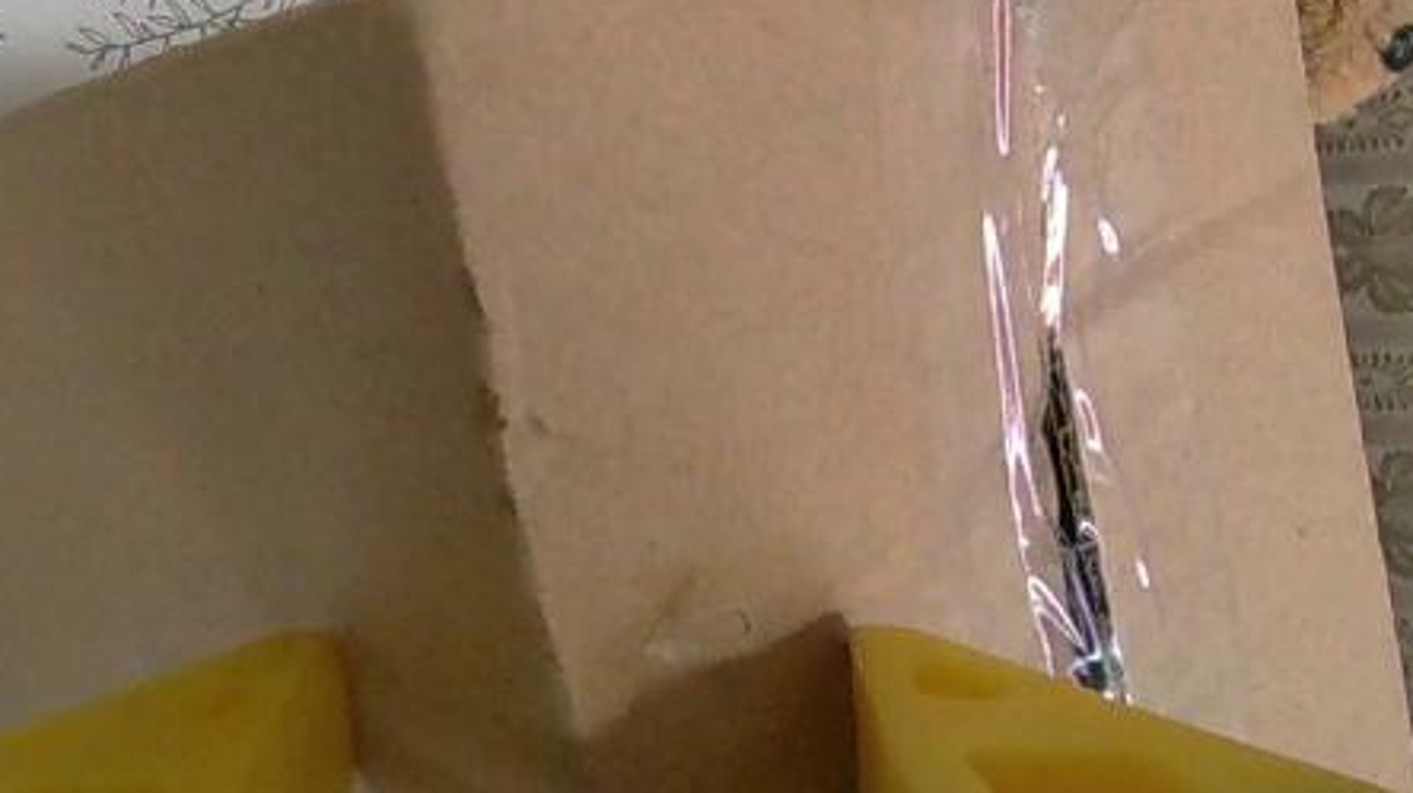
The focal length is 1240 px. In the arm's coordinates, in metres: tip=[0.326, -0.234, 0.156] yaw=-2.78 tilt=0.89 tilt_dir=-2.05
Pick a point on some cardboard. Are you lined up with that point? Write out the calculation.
Cardboard: pixel (507, 316)
Where the gripper would land, going straight down: (572, 691)
Error right in the image ≈ -0.017 m
Error up in the image ≈ 0.028 m
Image right, in the arm's axes = (cos(yaw), sin(yaw)) = (cos(-2.78), sin(-2.78)) = (-0.935, -0.354)
Image up, in the arm's axes = (-sin(yaw), cos(yaw)) = (0.354, -0.935)
Move = error right * image right + error up * image up = -0.017 * (-0.935, -0.354) + 0.028 * (0.354, -0.935) = (0.026, -0.020) m
Target = tip + move = (0.326, -0.234) + (0.026, -0.020) = (0.352, -0.254) m
Length of the move = sqrt(0.026^2 + (-0.020)^2) = 0.033 m
Lined up (within 0.02 m)? 0.033 >= 0.02, so no
